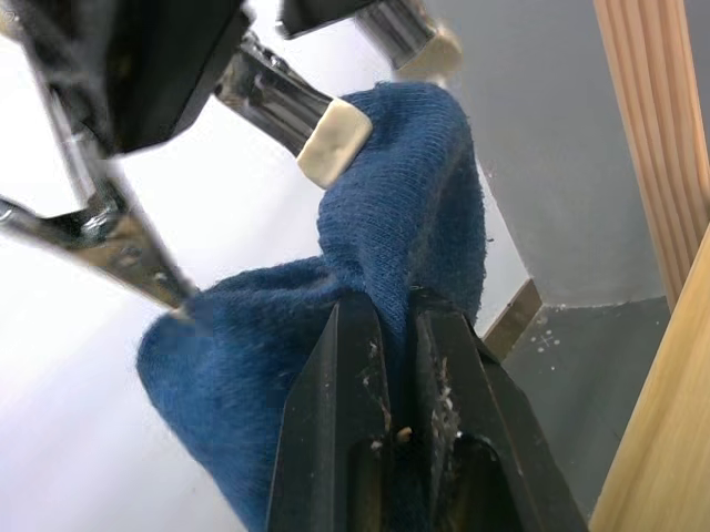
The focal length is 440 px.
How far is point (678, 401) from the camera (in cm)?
21.7
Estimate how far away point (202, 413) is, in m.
0.09
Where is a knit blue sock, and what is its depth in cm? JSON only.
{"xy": [404, 211], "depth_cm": 8.9}
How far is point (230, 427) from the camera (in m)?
0.09
